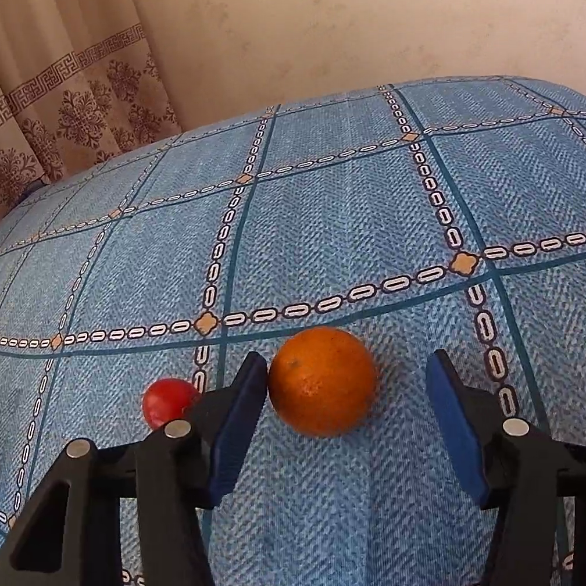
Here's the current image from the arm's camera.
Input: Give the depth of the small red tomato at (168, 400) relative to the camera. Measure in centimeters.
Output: Roughly 11.9 centimeters.
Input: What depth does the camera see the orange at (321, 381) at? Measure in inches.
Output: Looks like 4.1 inches.
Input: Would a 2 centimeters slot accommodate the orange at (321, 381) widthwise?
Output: no
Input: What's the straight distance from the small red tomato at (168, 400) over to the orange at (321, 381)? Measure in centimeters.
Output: Best guess: 6.5 centimeters.
